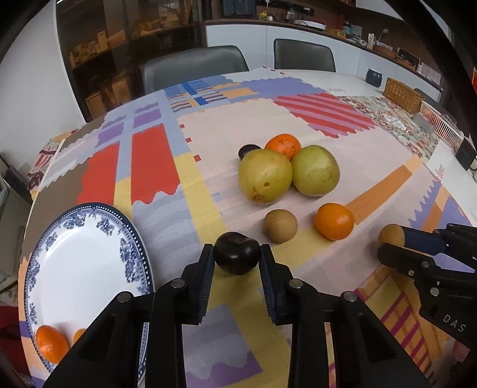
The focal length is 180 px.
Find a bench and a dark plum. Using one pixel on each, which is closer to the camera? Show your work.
Bench: pixel (209, 191), depth ≈ 18.5 cm
Dark plum: pixel (237, 257), depth ≈ 10.6 cm
Depths: 10.6 < 18.5
Answer: dark plum
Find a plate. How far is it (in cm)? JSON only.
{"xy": [86, 263], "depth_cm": 13.2}
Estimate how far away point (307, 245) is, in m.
0.145
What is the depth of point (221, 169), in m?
0.204
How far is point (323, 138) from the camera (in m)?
0.240
